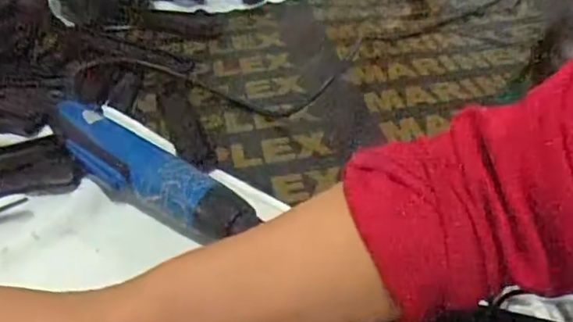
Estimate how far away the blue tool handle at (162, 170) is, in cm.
43.7
